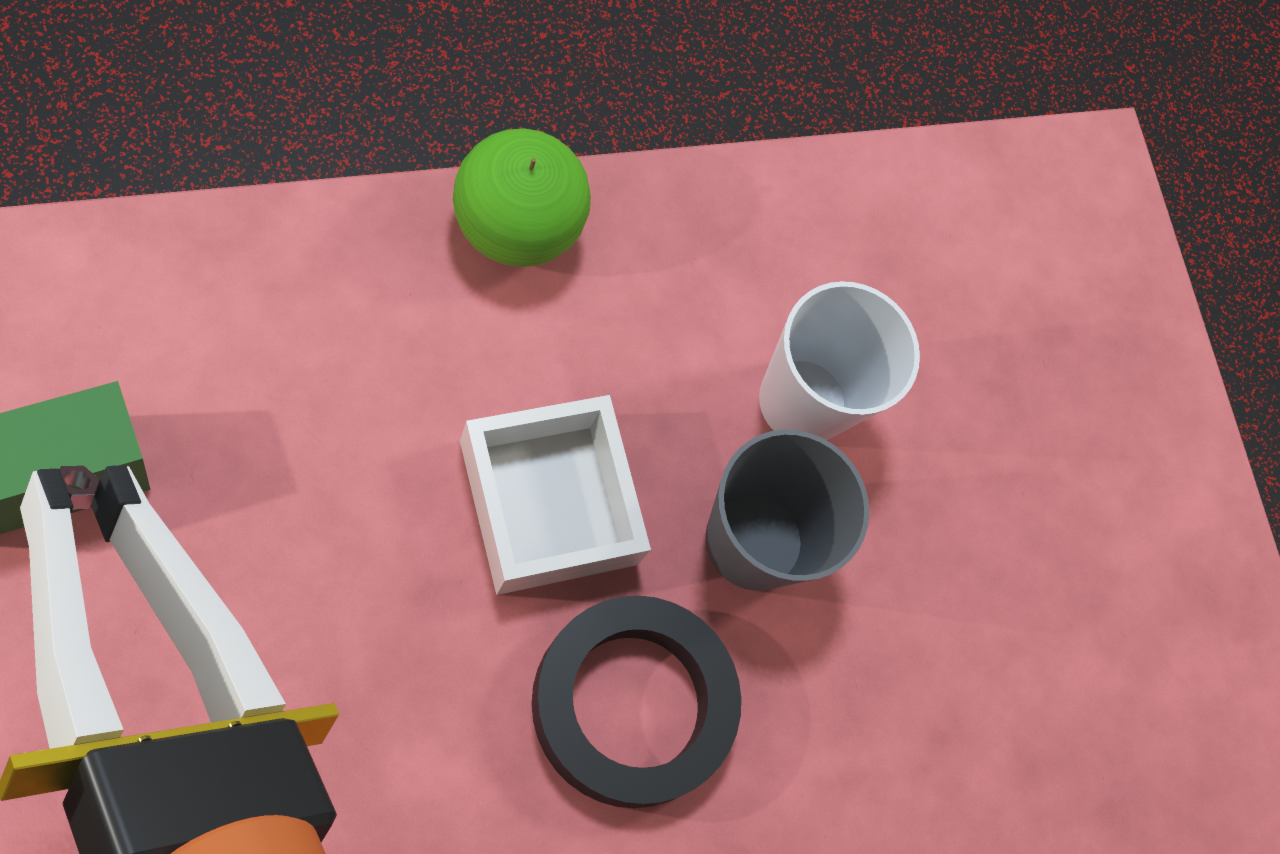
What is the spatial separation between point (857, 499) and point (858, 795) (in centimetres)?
17.1

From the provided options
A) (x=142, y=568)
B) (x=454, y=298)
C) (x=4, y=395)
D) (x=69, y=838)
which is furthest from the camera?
(x=454, y=298)

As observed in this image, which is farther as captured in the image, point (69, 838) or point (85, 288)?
point (85, 288)

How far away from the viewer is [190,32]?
1769 millimetres

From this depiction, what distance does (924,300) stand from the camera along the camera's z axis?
3.398 feet

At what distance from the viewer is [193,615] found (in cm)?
61.8

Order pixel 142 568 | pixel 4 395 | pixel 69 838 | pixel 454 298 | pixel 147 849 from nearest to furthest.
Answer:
pixel 147 849 < pixel 142 568 < pixel 69 838 < pixel 4 395 < pixel 454 298

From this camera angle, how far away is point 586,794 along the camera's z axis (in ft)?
2.91

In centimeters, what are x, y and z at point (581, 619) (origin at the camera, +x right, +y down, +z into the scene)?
(-3.2, 10.7, 89.7)

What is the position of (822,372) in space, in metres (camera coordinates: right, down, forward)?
(0.113, -0.034, 0.999)

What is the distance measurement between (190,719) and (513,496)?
0.21m

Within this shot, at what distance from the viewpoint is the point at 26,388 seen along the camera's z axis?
0.90m

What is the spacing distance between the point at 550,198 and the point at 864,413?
216 mm

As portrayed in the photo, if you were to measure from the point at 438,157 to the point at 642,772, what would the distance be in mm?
1052

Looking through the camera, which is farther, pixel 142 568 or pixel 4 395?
pixel 4 395

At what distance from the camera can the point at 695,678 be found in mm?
916

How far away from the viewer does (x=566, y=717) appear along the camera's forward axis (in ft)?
2.88

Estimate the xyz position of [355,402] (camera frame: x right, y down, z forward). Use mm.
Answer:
(-164, -14, 934)

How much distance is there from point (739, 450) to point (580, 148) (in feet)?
3.28

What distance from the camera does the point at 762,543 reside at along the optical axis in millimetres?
955

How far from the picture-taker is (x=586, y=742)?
34.46 inches

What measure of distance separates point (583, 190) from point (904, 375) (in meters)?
0.21
